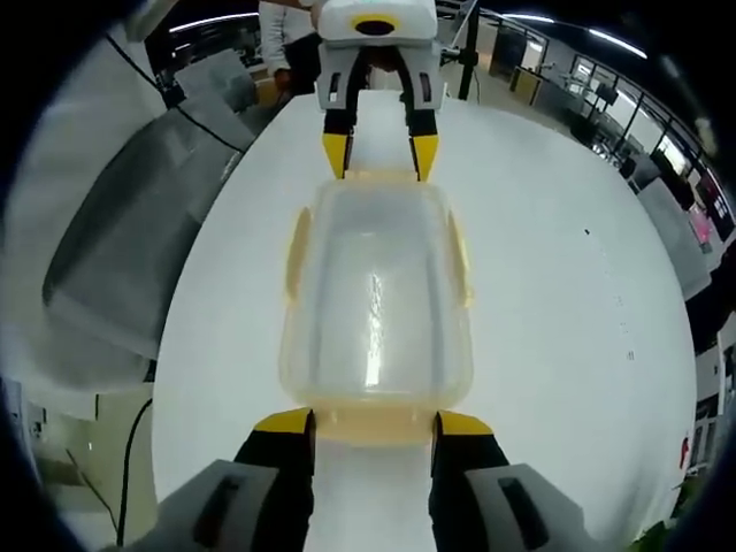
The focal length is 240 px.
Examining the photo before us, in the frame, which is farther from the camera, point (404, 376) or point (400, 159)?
point (400, 159)

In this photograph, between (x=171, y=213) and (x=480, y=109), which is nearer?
(x=171, y=213)

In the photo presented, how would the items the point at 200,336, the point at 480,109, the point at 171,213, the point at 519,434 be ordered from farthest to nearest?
the point at 480,109 > the point at 171,213 > the point at 200,336 > the point at 519,434

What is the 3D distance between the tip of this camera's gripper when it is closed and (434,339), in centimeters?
6.6

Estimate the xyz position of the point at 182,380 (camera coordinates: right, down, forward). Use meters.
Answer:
(-0.190, 0.087, 0.180)

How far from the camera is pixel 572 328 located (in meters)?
0.204

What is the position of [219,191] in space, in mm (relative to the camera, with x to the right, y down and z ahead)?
(-257, -175, 328)

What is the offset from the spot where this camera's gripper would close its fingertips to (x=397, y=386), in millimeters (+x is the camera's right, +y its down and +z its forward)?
(8, 10, 33)

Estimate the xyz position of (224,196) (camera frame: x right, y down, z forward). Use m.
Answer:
(-0.215, -0.146, 0.292)

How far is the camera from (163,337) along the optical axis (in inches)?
7.80

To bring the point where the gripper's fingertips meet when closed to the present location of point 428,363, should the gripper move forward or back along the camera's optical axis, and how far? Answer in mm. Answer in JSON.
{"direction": "forward", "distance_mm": 41}

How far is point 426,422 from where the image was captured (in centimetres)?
10.6

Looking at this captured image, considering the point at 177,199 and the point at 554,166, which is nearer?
the point at 177,199

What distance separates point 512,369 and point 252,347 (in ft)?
0.788

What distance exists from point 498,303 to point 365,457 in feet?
0.617

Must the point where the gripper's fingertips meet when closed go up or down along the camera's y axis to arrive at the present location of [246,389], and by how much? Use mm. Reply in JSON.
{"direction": "down", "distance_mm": 28}

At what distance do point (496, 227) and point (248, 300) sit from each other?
293mm

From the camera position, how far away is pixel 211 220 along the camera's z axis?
27.1 cm

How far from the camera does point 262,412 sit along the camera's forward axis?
0.174 metres

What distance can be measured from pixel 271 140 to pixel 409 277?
37.9 cm

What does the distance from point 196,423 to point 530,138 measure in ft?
2.630

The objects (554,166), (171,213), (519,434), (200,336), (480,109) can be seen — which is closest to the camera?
(519,434)

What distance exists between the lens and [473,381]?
7.33 inches

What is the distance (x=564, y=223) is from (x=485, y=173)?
0.491 ft

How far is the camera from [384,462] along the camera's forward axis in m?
0.158

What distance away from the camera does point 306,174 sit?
11.93 inches

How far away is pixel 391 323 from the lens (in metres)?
0.185
